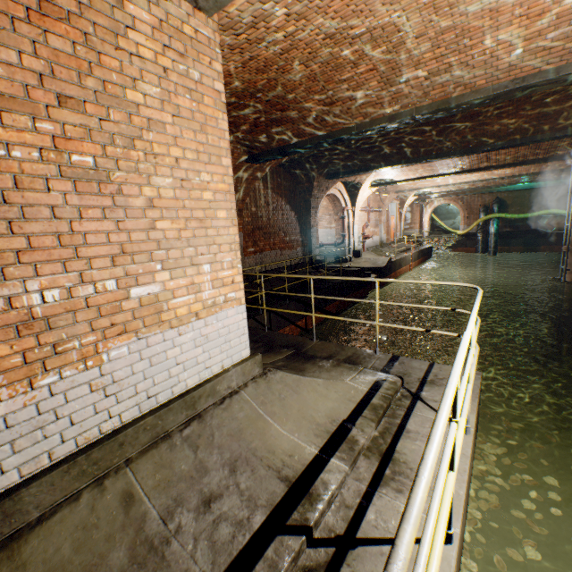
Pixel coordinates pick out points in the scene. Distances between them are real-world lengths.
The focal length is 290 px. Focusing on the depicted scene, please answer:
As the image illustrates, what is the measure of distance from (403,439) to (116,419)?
271 cm

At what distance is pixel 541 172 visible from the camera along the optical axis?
1566 centimetres

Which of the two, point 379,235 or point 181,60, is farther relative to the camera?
point 379,235

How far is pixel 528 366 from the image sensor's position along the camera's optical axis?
14.1 meters

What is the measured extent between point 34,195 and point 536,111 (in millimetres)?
10369

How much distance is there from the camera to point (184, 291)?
2768 millimetres

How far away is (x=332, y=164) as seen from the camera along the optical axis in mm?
11234

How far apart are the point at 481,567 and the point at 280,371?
6.66m

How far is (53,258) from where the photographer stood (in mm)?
1938

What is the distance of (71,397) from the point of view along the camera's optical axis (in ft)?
6.80

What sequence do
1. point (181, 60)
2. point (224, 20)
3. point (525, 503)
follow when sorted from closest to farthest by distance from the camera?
1. point (181, 60)
2. point (224, 20)
3. point (525, 503)

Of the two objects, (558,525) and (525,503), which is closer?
(525,503)

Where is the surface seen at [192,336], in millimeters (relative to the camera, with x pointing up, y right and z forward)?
(-507, -938, 2871)

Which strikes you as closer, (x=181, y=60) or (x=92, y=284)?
(x=92, y=284)

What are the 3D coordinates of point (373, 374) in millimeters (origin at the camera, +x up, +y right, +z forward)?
(-1251, 1226, 4023)

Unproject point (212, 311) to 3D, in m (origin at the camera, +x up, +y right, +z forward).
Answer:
(-0.27, -0.79, 3.05)

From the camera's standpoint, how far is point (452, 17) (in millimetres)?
3727

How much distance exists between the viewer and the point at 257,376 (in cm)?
349

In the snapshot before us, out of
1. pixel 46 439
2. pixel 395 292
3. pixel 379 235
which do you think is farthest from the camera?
pixel 379 235

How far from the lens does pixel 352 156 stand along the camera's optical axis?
10.5 meters

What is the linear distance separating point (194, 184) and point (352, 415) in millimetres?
2955

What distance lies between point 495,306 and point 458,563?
28.1 metres

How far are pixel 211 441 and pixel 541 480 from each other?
1060 centimetres
